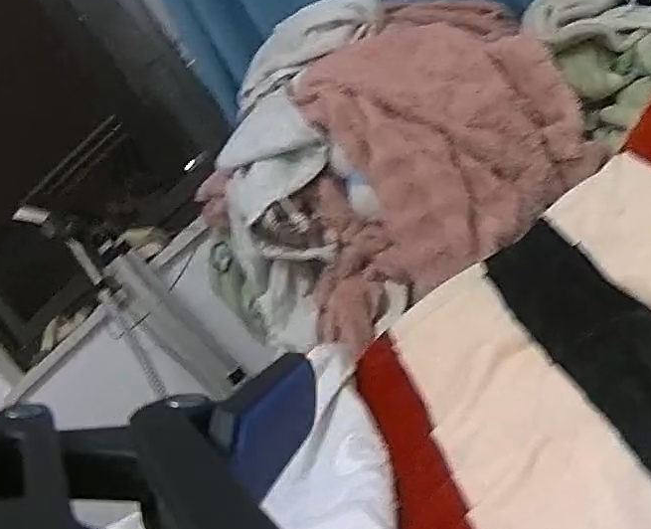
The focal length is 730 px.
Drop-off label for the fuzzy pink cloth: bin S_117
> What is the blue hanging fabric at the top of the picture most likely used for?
Covering a window or dividing space
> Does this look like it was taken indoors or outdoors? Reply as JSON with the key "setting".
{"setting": "indoors"}
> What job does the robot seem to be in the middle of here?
Handling laundry or fabric
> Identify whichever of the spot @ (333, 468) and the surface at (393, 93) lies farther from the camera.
surface at (393, 93)
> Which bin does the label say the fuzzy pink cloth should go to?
Bin S_117
